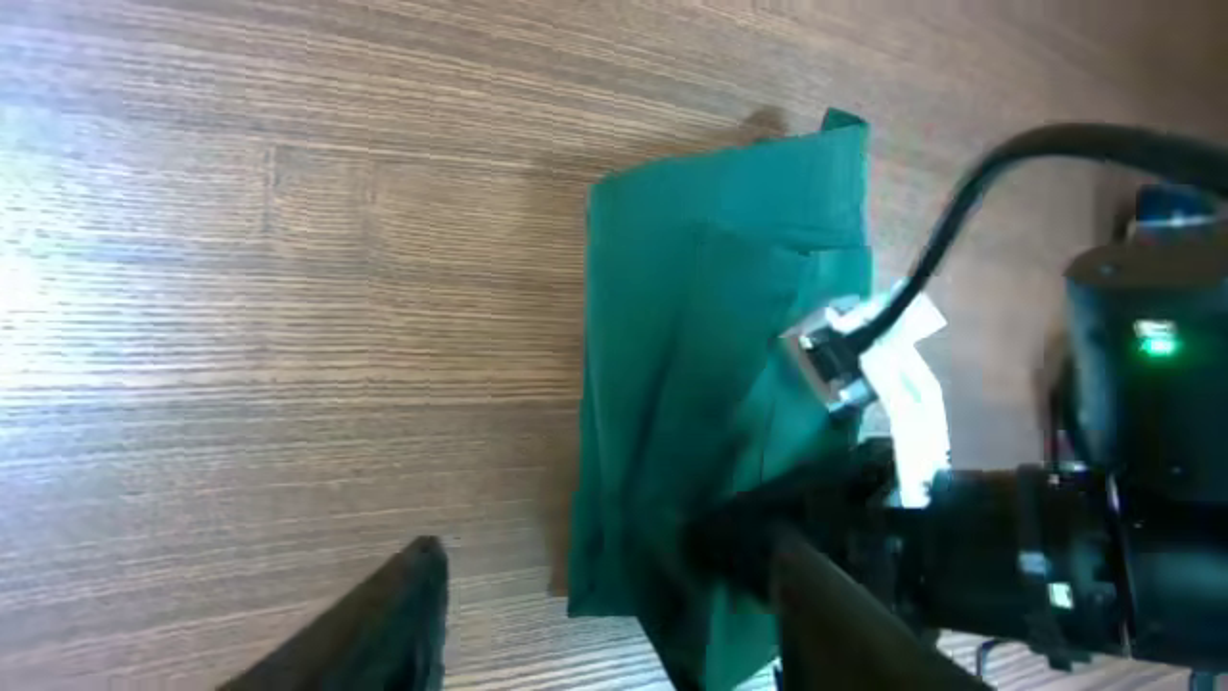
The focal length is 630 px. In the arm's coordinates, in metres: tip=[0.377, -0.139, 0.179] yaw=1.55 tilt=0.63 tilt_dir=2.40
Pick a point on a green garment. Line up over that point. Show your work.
Green garment: at (701, 384)
Spot straight below the gripper: (417, 425)
Gap right in the picture ≈ 0.118 m
Gap up in the picture ≈ 0.017 m
Picture right, in the arm's axes = (cos(yaw), sin(yaw)) = (cos(1.55), sin(1.55)) = (0.021, 1.000)
Picture up, in the arm's axes = (-sin(yaw), cos(yaw)) = (-1.000, 0.021)
Move = gap right * picture right + gap up * picture up = 0.118 * (0.021, 1.000) + 0.017 * (-1.000, 0.021) = (-0.015, 0.118) m
Target = tip + move = (0.377, -0.139) + (-0.015, 0.118) = (0.362, -0.021) m
Length of the move = sqrt((-0.015)^2 + 0.118^2) = 0.119 m
Lined up before the move (within 0.02 m)? 0.119 >= 0.02, so no
